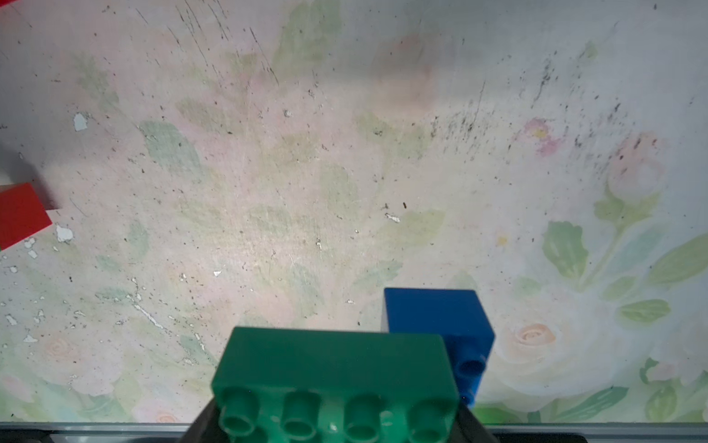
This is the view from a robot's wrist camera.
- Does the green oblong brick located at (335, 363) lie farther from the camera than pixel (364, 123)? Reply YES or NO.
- NO
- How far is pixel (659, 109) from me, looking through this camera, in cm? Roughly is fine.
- about 21 cm
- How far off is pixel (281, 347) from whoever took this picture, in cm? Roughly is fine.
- about 8 cm
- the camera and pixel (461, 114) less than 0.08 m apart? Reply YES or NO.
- NO
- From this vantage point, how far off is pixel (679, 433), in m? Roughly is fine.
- about 0.32 m
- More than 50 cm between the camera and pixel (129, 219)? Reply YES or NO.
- NO
